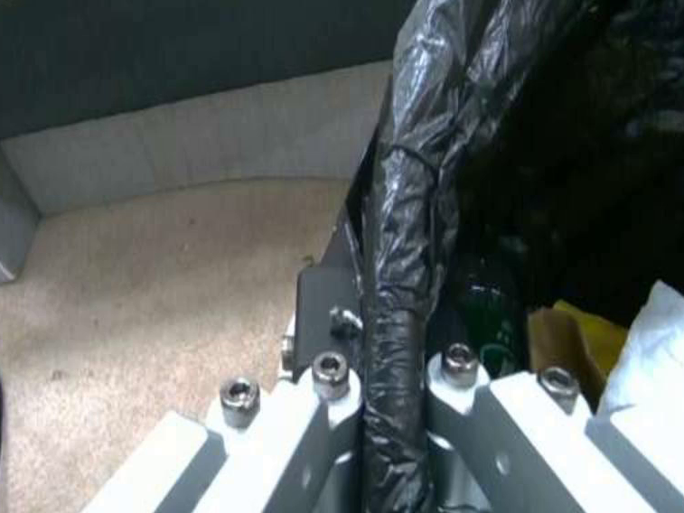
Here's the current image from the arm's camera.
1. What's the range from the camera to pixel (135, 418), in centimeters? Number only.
46.6
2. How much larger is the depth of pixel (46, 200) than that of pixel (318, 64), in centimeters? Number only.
15.4
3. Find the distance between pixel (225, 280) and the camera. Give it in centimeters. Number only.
56.9
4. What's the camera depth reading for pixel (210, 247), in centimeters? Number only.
60.2
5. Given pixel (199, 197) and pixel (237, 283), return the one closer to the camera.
pixel (237, 283)
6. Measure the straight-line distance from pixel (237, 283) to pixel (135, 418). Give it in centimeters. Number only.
17.3
